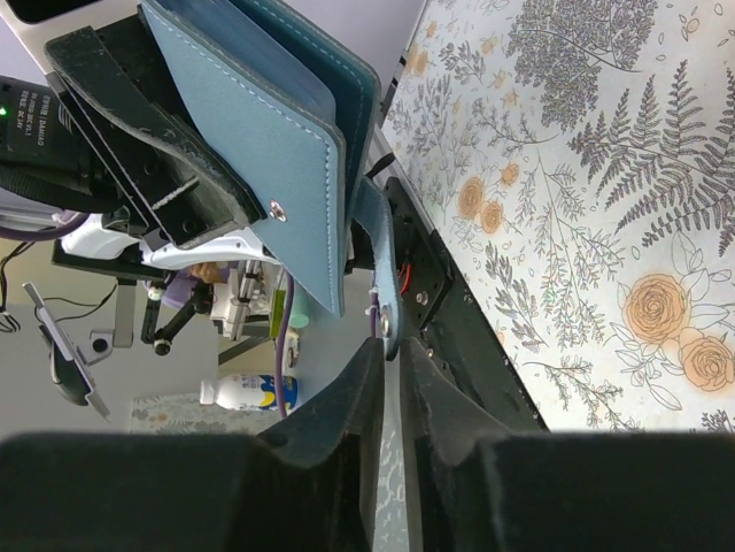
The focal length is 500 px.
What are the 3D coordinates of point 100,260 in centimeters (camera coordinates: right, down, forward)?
(-29.7, -1.7, 56.7)

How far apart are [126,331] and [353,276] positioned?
455 millimetres

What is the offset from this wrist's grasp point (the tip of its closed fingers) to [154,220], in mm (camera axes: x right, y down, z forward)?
(-110, -47, 98)

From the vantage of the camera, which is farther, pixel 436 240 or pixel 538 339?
pixel 436 240

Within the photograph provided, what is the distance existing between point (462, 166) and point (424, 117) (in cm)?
11.4

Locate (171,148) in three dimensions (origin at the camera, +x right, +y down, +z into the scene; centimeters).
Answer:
(-7.6, -4.9, 19.7)

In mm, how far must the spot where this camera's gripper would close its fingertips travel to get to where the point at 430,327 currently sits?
348

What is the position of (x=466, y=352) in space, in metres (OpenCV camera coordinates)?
(0.087, 0.067, 0.432)

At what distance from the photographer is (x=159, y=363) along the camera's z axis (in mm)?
2474

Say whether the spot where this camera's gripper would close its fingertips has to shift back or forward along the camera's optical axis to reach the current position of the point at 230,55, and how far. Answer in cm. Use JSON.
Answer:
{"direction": "back", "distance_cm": 2.5}

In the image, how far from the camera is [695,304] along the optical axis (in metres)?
0.248

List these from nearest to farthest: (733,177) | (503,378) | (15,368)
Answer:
(733,177) < (503,378) < (15,368)

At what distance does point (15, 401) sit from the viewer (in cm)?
210.1

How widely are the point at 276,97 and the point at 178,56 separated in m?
0.046

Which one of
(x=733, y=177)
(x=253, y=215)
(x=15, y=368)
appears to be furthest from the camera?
(x=15, y=368)

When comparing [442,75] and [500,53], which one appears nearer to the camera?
[500,53]

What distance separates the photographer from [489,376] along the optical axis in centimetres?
39.9

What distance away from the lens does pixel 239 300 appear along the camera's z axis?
4.821ft

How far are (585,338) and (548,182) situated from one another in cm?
12.0

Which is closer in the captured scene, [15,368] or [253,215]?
[253,215]

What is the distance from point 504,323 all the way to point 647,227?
0.138 meters

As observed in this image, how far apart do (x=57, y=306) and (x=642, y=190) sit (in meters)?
0.914

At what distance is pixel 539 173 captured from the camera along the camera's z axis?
0.372 m

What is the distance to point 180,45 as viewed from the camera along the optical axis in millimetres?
136

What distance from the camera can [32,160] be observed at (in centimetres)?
28.7

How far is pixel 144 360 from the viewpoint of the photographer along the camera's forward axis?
2.475 meters

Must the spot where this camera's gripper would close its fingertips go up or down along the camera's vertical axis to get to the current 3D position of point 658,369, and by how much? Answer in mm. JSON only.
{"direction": "down", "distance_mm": 31}
